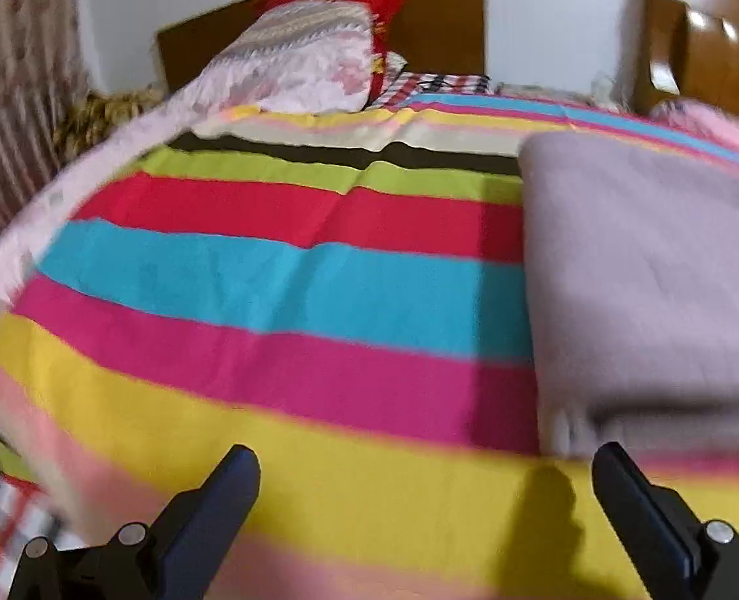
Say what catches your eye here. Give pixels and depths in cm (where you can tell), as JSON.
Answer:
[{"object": "striped bedspread", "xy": [273, 299], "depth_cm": 20.0}, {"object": "folded lilac pants", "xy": [711, 313]}]

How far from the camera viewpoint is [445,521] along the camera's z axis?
10.7 cm

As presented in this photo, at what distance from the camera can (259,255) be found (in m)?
0.226

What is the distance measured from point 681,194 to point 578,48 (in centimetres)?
149.1

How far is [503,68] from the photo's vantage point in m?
1.332

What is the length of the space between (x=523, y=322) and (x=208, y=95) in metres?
1.343

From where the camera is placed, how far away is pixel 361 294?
191 millimetres

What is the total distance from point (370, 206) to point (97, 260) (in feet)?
0.700

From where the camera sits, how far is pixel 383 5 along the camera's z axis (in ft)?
3.719

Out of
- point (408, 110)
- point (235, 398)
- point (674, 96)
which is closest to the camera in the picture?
point (235, 398)

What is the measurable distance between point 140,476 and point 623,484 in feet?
0.580

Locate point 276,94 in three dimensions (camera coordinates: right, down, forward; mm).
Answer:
(-269, -558, 979)

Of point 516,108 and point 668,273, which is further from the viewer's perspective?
point 516,108

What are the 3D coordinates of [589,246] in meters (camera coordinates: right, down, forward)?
(0.089, -0.024, 0.147)

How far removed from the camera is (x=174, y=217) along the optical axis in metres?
0.272

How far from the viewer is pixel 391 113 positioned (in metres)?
0.422

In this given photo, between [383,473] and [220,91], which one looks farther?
[220,91]

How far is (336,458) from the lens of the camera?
0.130 meters
